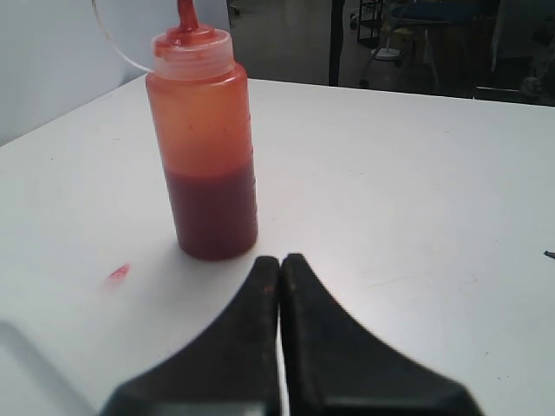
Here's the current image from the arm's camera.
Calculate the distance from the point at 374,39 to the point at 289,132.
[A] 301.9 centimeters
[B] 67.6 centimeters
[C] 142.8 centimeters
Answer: [A] 301.9 centimeters
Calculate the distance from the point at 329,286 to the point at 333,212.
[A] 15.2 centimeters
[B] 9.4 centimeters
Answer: [B] 9.4 centimeters
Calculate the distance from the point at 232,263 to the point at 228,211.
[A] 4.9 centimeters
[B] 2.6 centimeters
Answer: [A] 4.9 centimeters
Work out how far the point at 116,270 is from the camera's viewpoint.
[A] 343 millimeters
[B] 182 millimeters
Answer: [A] 343 millimeters
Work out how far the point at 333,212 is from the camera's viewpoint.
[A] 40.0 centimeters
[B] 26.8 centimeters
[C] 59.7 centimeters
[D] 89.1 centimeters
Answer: [A] 40.0 centimeters
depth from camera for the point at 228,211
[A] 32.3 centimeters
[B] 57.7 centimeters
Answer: [A] 32.3 centimeters
